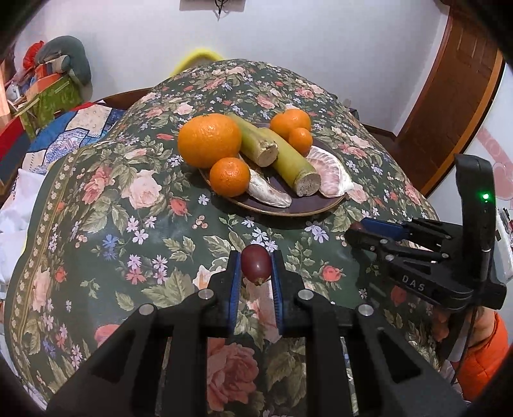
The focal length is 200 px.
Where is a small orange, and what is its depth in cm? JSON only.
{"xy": [230, 175], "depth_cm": 16.5}
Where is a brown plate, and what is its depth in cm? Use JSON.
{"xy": [314, 204], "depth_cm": 20.4}
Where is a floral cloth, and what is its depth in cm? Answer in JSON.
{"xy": [129, 227], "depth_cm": 15.5}
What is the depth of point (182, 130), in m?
0.171
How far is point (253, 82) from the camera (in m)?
0.445
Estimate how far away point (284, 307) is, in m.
0.072
